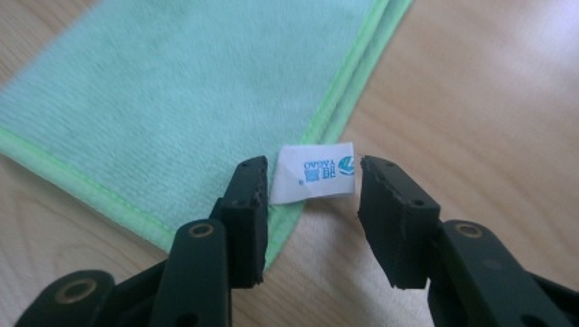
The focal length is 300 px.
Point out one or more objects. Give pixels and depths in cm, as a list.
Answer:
- cloth (185, 82): 13.7 cm

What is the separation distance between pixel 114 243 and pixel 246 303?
5.4 centimetres

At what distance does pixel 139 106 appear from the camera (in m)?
0.131

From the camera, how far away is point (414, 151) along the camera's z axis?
0.129m

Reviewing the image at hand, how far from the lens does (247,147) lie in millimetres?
126

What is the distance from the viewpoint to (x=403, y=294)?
0.355 ft

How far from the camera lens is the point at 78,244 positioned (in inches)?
4.30

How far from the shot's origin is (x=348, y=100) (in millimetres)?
137

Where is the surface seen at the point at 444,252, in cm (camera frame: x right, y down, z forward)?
(3.3, 1.9, 6.4)

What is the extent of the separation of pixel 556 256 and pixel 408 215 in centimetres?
9.4

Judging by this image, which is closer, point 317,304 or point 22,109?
point 317,304

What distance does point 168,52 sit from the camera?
0.467 feet

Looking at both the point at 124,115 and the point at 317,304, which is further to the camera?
the point at 124,115

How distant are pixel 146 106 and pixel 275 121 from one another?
0.189 feet

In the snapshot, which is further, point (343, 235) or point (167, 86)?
point (167, 86)

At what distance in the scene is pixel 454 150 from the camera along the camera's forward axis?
131 millimetres

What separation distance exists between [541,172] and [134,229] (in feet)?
0.560

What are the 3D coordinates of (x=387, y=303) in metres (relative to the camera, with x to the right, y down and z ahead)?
(0.036, 0.051, 0.107)
